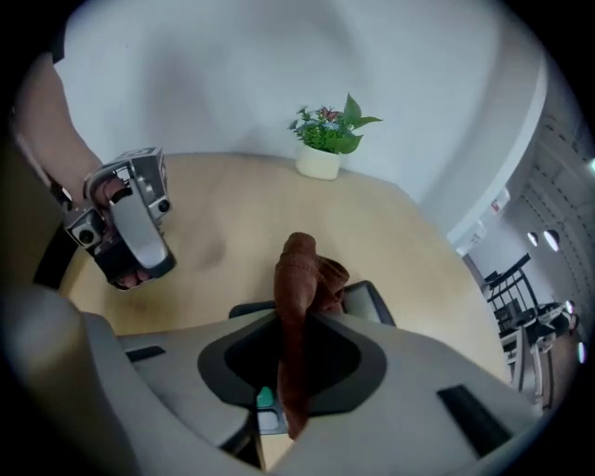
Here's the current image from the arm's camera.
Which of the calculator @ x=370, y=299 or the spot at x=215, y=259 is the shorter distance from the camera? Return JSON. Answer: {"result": "calculator @ x=370, y=299"}
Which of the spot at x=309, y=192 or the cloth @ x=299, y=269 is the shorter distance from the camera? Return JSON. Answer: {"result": "cloth @ x=299, y=269"}
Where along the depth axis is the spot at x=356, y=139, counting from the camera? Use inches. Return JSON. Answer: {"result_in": 12.0}
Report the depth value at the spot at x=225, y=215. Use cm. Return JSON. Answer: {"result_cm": 21.4}
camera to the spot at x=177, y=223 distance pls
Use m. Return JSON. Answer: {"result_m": 0.181}
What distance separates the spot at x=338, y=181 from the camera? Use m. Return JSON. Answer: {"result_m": 0.403}
